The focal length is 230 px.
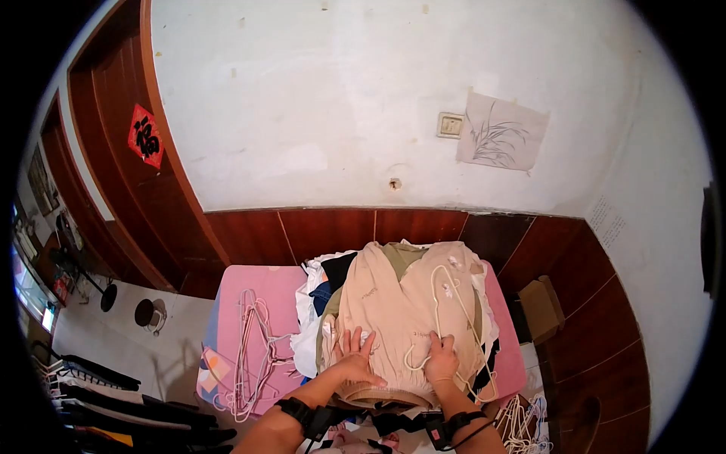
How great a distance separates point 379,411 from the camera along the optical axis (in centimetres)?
50.7

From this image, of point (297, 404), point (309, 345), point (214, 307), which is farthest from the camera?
point (214, 307)

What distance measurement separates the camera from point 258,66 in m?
0.495

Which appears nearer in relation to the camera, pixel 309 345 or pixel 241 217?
pixel 309 345

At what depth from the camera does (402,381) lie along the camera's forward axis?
0.472 m

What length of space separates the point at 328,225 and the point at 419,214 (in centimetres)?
37.3

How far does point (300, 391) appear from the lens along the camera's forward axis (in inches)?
14.12

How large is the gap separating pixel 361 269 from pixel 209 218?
76.7cm

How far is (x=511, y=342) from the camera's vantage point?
0.650 m

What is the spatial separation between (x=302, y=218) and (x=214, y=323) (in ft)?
1.852

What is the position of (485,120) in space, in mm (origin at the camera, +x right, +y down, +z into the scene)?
(405, -405, 627)

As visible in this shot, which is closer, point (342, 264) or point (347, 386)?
point (347, 386)

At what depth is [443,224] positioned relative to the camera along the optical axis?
96.4 cm

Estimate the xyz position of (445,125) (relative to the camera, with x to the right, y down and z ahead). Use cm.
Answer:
(25.8, -37.0, 64.9)

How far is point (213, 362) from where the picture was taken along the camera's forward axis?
61.7cm

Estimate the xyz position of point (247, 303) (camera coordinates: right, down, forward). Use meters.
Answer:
(-0.453, 0.242, 0.792)

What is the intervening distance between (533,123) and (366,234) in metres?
0.817

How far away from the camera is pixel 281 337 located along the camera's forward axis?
71.1cm

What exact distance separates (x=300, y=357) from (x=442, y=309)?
425mm

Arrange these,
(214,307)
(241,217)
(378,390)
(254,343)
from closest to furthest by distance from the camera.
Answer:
(378,390), (254,343), (214,307), (241,217)

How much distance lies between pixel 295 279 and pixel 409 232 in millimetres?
512

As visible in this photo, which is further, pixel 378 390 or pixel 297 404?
pixel 378 390

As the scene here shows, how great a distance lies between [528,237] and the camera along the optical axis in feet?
3.358
